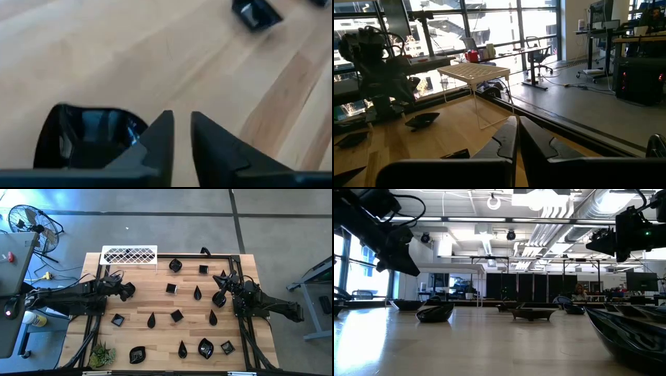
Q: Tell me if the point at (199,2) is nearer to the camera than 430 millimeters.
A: yes
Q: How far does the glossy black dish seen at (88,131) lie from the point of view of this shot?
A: approximately 170 millimeters
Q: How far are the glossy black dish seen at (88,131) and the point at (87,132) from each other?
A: approximately 1 millimeter
